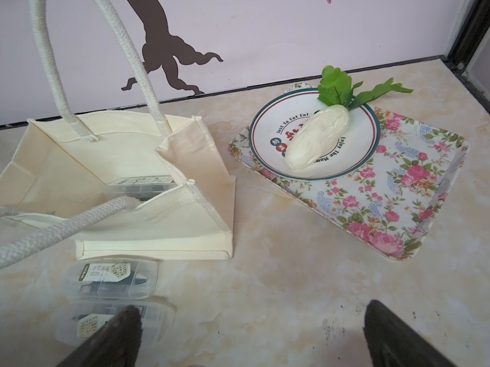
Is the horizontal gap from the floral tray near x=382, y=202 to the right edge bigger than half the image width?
no
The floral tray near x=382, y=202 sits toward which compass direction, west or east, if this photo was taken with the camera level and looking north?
east
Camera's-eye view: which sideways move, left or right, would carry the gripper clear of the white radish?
left
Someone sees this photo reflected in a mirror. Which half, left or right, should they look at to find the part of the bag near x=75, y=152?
right
